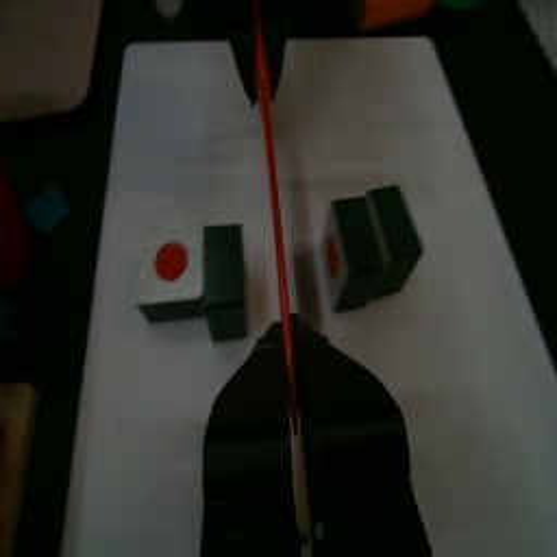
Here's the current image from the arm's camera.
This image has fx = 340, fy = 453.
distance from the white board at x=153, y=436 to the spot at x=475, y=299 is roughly 19 cm
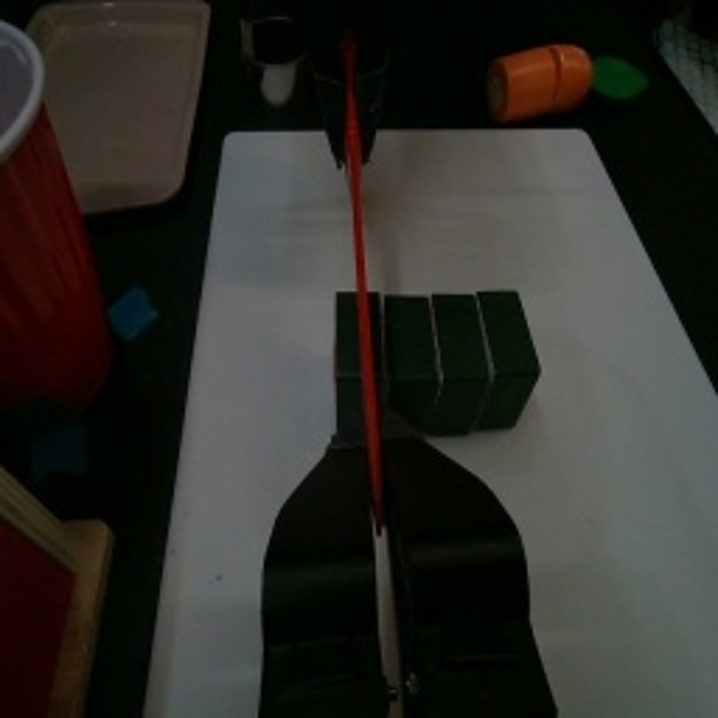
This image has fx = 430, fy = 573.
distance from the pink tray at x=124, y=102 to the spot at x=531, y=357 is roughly 27 cm
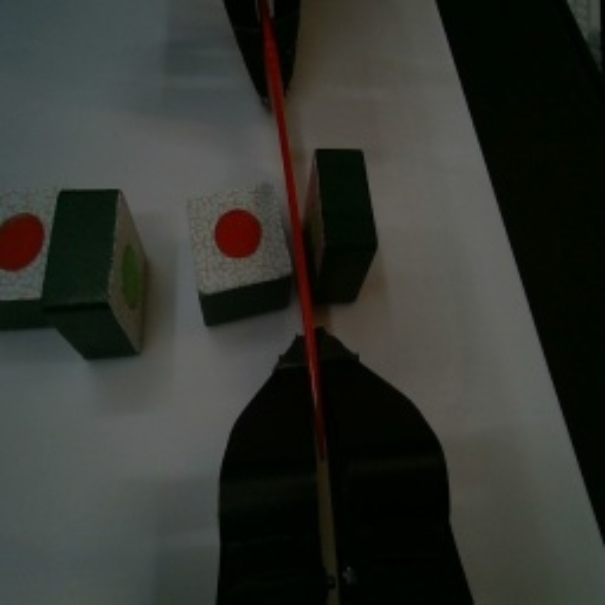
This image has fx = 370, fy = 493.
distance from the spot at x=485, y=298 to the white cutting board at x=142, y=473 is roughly 14 cm
